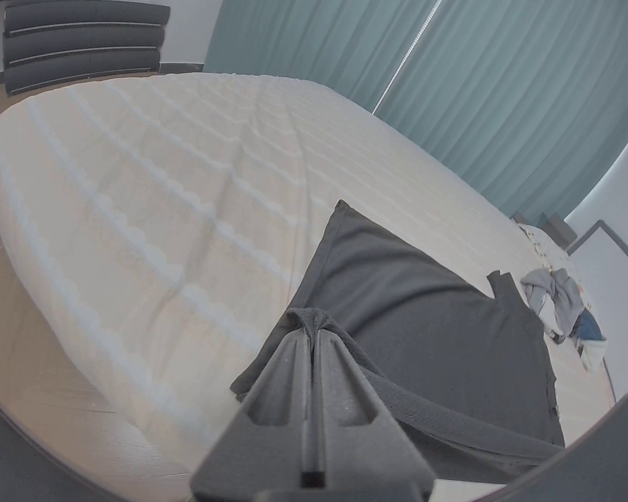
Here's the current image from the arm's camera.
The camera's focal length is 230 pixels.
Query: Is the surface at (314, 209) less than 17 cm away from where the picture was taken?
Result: No.
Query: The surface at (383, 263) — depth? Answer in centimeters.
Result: 31.3 cm.
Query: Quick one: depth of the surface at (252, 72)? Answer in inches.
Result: 60.4 in.
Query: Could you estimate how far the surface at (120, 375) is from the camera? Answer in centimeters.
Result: 12.7 cm.
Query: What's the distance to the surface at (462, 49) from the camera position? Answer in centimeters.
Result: 94.3 cm.
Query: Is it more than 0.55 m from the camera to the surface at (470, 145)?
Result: Yes.
